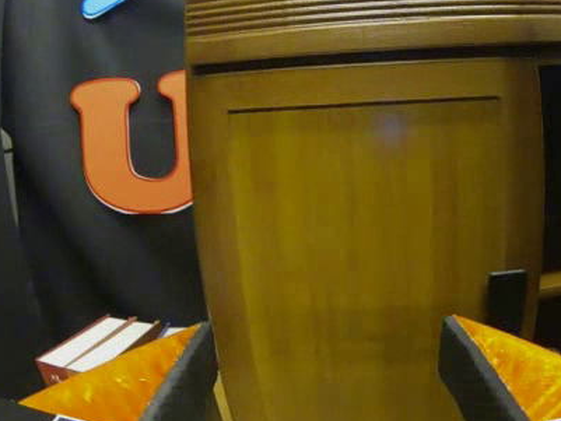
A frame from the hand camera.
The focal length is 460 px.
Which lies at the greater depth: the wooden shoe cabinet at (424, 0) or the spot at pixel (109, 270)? It's the spot at pixel (109, 270).
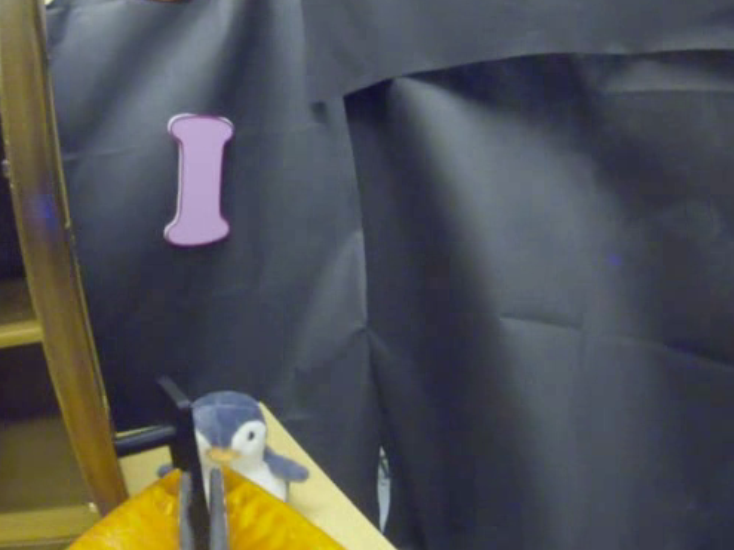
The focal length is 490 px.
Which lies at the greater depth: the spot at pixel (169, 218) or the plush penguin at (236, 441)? It's the spot at pixel (169, 218).
